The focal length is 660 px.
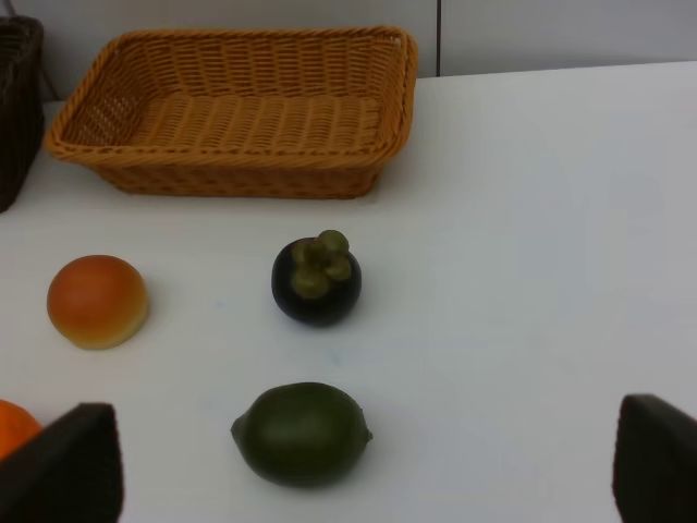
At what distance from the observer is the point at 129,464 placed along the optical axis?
0.41 metres

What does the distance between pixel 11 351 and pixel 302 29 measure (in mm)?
378

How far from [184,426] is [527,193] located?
12.73 inches

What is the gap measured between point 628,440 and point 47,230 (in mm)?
543

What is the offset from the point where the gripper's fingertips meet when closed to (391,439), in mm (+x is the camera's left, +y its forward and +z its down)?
(-22, 288, 79)

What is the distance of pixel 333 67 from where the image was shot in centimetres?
65.1

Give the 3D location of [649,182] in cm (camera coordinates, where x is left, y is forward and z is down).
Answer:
(-24.4, 54.7, -6.6)

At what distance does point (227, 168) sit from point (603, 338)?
297 millimetres

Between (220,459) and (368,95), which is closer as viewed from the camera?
(220,459)

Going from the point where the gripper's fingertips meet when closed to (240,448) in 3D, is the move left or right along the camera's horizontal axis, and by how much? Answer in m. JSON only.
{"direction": "left", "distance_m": 0.065}

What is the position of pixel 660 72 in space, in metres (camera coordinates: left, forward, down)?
(-0.301, 0.652, -0.185)

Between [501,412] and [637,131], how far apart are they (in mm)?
318

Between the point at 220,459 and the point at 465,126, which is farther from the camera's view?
the point at 465,126

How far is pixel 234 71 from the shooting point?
2.172 ft

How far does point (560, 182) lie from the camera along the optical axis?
555 mm

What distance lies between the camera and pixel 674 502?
10.0 centimetres

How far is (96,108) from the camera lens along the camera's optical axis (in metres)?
0.60

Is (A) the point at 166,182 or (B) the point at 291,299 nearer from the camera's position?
(B) the point at 291,299

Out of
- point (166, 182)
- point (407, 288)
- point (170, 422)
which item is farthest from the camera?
point (166, 182)

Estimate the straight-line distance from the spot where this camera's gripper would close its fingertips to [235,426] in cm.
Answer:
28.6

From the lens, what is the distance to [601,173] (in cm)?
55.9

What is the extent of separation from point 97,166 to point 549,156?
0.38 m

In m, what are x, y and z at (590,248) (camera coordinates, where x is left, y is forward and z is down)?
(-0.181, 0.502, -0.010)

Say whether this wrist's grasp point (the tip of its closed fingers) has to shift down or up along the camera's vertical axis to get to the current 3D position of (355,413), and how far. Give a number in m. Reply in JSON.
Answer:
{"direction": "down", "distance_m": 0.056}

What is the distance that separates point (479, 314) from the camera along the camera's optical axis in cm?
46.8

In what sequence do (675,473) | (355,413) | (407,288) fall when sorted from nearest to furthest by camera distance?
1. (675,473)
2. (355,413)
3. (407,288)

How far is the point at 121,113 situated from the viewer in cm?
63.4
